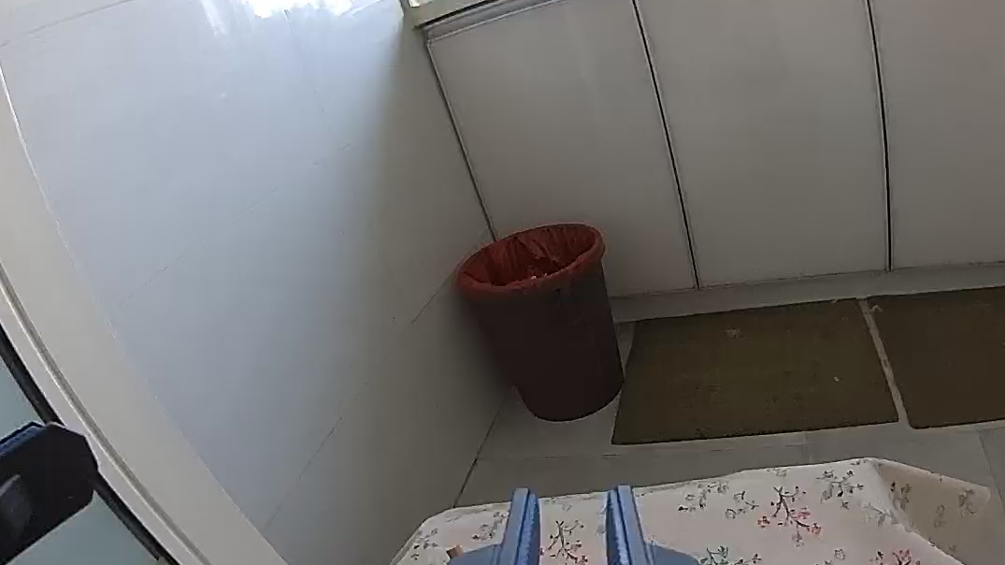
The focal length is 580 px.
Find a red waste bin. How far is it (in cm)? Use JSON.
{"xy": [534, 291], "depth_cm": 89.8}
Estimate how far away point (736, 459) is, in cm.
88.7
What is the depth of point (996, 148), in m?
0.81
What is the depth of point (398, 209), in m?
0.88
